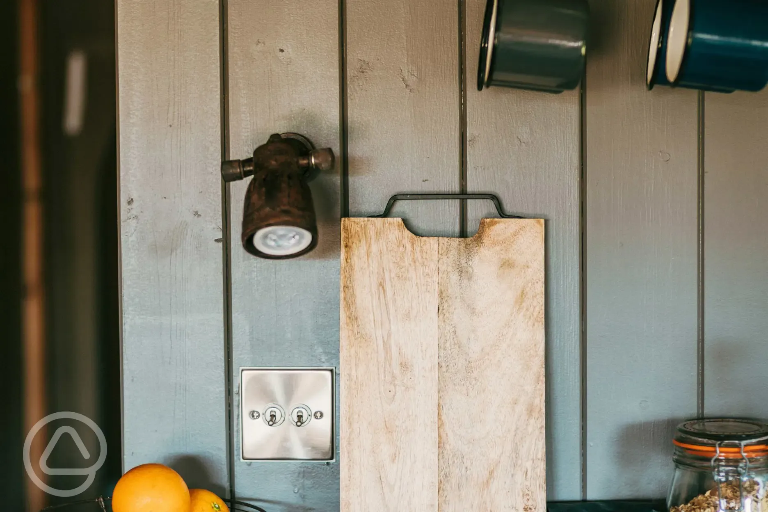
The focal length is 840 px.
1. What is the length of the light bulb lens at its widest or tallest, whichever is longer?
5.1 cm
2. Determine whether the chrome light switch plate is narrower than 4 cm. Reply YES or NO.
NO
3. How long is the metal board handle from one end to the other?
14.3 cm
